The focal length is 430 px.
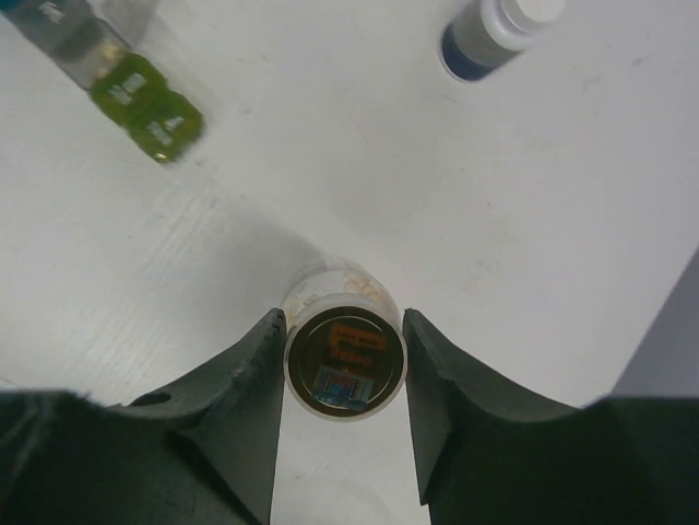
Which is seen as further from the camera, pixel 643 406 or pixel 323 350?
pixel 323 350

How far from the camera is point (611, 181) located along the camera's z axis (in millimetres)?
370

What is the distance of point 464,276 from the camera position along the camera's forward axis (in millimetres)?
341

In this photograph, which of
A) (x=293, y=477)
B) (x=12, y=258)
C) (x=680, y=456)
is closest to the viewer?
(x=680, y=456)

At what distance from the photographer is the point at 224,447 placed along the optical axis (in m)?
0.071

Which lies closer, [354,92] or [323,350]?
[323,350]

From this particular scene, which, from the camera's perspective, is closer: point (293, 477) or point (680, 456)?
point (680, 456)

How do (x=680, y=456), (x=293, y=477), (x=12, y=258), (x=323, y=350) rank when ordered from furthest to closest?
1. (x=293, y=477)
2. (x=12, y=258)
3. (x=323, y=350)
4. (x=680, y=456)

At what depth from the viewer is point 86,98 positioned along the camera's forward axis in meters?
0.268

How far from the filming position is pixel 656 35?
375 mm

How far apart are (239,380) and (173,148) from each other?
21.9cm

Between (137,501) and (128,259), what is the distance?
0.862 feet

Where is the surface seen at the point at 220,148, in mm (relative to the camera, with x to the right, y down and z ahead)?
(-90, -80, 290)

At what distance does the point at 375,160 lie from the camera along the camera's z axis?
1.040ft

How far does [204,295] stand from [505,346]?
24.2 cm

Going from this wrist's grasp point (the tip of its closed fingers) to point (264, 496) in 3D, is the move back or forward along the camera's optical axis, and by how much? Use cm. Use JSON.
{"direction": "back", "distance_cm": 4.4}

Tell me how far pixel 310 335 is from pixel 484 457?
7.8cm

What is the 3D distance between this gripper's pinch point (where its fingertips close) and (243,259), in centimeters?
16.7

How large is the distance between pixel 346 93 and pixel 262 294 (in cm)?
15.8

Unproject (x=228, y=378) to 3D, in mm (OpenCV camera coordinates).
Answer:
(-24, 22, 84)

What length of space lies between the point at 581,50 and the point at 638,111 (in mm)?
77

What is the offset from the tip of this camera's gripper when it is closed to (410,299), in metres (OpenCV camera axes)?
(0.047, 0.008, 0.181)

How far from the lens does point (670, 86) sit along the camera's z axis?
0.381m

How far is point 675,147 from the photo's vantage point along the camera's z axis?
0.386m

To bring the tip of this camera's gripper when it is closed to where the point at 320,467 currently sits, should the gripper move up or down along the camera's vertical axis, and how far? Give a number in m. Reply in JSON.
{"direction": "down", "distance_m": 0.135}

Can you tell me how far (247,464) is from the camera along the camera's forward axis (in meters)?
0.086

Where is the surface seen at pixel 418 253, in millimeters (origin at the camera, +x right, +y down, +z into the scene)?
(52, -10, 330)
